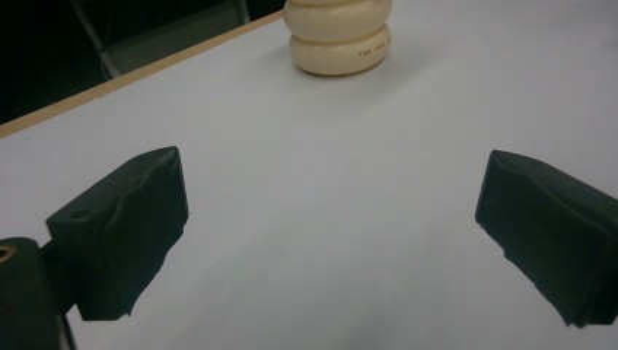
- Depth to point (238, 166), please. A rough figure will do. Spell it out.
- nine inches
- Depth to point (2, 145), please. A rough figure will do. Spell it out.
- twelve inches
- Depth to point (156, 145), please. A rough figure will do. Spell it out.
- ten inches
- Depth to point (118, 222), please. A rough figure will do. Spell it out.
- three inches
